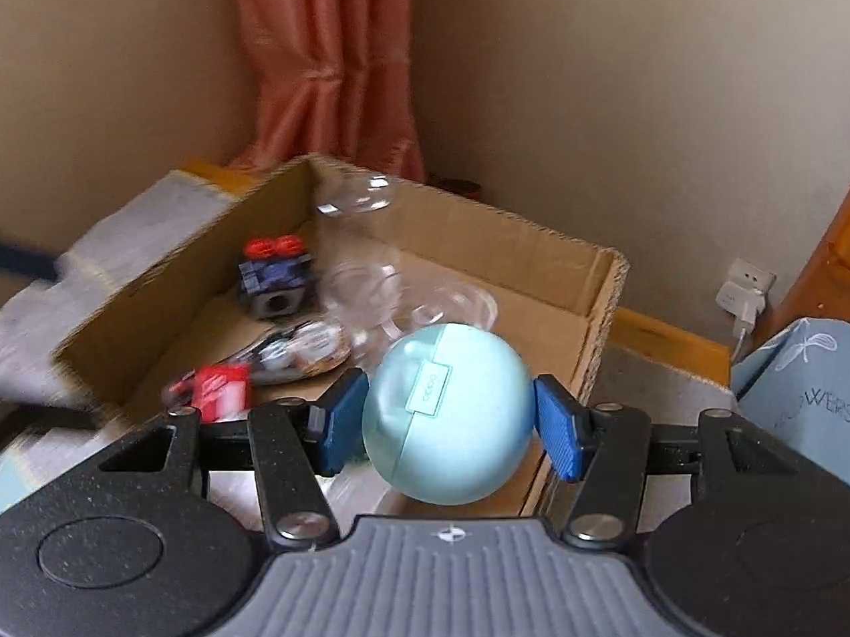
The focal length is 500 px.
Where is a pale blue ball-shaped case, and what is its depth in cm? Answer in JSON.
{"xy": [448, 421], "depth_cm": 12.1}
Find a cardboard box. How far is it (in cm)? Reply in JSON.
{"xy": [176, 319], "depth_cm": 29.2}
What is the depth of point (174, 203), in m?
0.42
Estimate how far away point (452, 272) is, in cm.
37.7
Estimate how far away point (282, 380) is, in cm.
27.9
